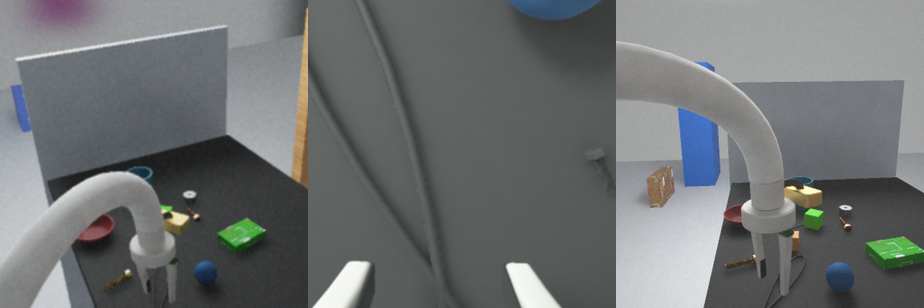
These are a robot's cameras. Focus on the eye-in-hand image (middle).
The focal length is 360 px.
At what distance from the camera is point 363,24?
5.93 inches

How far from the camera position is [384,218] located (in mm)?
166

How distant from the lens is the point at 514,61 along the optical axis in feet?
0.54

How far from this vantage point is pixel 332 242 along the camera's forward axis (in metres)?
0.17

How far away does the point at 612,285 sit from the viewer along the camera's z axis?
0.19 m
